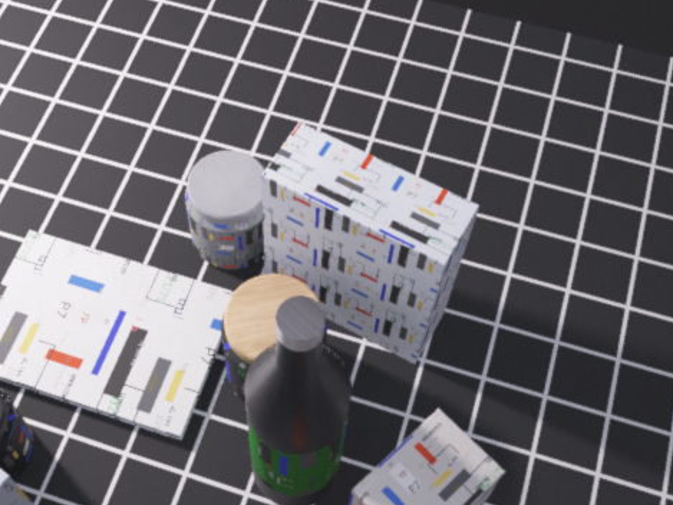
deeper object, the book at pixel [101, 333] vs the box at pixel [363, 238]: the book
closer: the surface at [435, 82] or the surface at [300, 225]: the surface at [300, 225]
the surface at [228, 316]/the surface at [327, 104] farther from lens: the surface at [327, 104]
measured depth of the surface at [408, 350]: 0.882 meters
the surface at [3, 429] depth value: 0.758 meters
